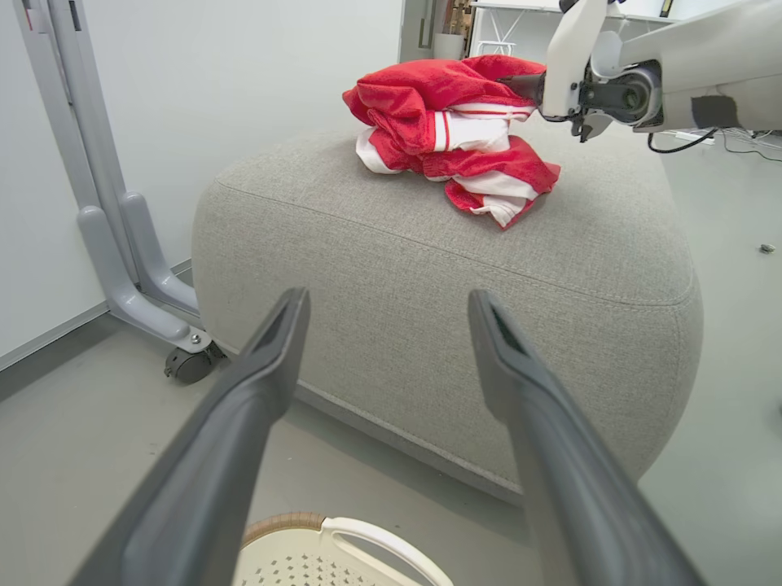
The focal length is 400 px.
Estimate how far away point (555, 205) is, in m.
0.380
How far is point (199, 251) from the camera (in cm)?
47.9
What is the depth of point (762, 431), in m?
0.611
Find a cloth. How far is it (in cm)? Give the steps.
Position in the image: (436, 107)
Endpoints: (440, 59), (463, 209)
Apparent size = sqrt((463 - 440)^2 + (209 - 59)^2) = 152 px
Physical size: about 14.5 cm
Depth = focal length * physical size / apparent size = 400 * 14.5 / 152 = 38.2 cm
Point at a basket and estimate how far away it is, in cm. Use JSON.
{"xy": [298, 552], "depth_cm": 32.6}
